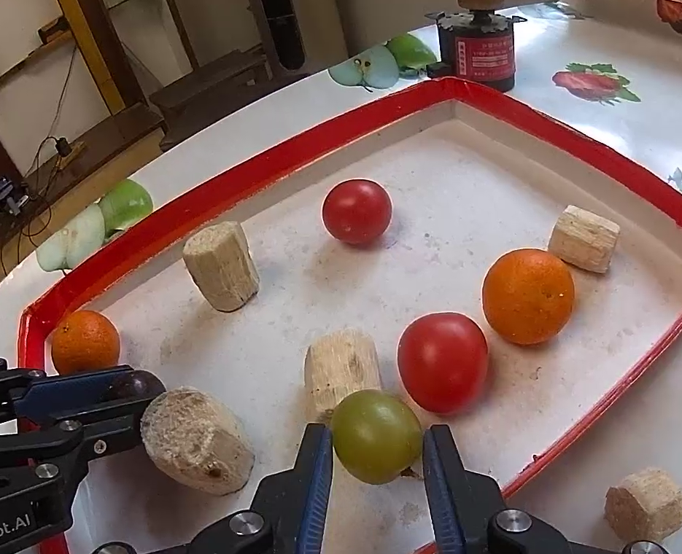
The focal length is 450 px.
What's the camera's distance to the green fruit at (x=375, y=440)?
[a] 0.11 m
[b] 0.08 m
[a] 0.11 m
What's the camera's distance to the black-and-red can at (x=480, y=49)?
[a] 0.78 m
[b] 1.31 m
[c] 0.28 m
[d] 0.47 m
[c] 0.28 m
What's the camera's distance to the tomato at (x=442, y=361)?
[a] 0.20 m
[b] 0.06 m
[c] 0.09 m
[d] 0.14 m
[d] 0.14 m
